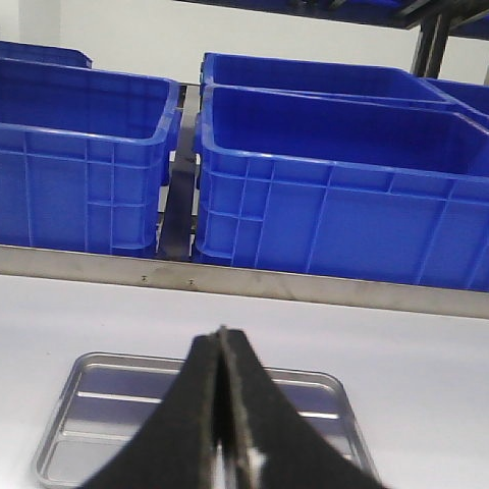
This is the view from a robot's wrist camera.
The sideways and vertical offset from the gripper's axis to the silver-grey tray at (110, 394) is 9 cm left and 20 cm down.
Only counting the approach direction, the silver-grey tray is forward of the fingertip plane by 24 cm.
